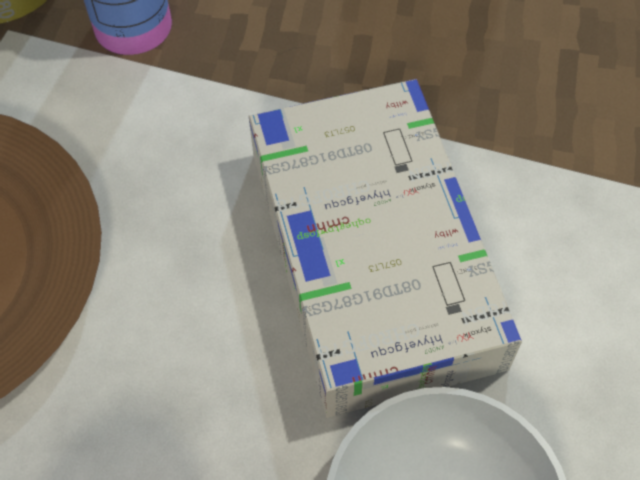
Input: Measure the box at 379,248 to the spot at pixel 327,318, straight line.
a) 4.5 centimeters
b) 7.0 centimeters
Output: a
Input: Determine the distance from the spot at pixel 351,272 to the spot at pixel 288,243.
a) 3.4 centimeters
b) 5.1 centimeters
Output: a
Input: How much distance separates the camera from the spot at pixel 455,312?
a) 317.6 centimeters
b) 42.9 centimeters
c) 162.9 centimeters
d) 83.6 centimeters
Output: b
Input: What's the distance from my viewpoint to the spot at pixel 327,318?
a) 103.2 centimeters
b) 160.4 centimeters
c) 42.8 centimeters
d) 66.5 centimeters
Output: c
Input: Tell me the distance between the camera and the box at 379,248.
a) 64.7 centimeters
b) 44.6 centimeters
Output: b
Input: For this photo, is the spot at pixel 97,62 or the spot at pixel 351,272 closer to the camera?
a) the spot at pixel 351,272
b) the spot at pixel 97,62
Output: a
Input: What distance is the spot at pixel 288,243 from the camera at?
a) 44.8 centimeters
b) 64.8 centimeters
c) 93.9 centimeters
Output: a
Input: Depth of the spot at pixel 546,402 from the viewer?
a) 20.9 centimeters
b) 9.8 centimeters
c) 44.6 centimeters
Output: c
